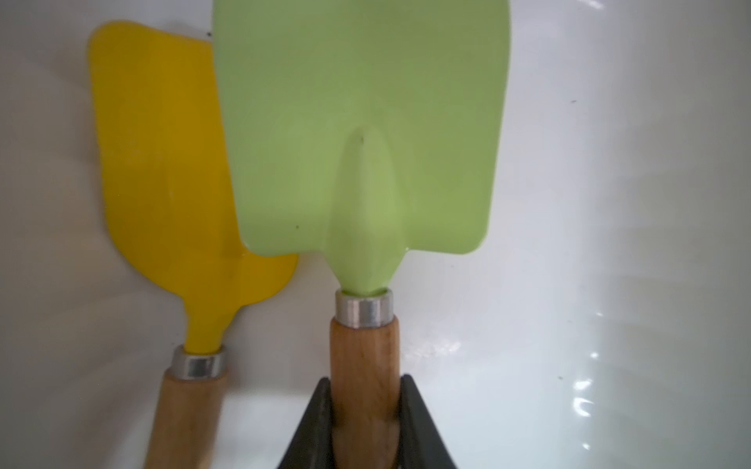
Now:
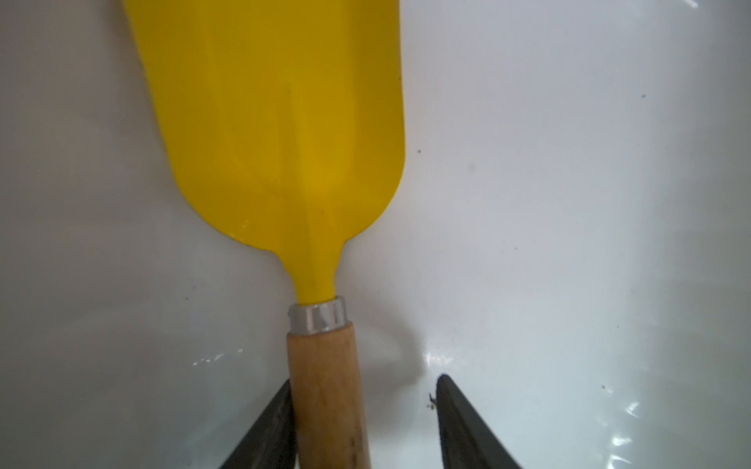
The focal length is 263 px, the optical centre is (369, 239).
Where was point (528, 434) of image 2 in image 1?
[488, 425]
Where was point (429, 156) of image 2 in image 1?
hidden
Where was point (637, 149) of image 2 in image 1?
[571, 155]
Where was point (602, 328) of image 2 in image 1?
[553, 325]
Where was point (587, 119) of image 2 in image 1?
[513, 136]
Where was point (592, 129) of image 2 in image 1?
[520, 145]
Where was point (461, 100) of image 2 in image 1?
hidden
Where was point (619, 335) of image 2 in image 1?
[572, 329]
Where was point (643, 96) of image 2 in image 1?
[572, 103]
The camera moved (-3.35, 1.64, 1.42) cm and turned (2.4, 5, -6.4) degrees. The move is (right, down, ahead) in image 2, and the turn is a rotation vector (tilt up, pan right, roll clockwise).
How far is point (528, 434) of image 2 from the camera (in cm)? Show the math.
Match in image 1: (488, 425)
Lens distortion: small, but non-square pixels can throw off triangulation
Estimated depth: about 11.8 cm
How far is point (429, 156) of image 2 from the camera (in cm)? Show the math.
Match in image 1: hidden, so can't triangulate
Estimated depth: about 9.6 cm
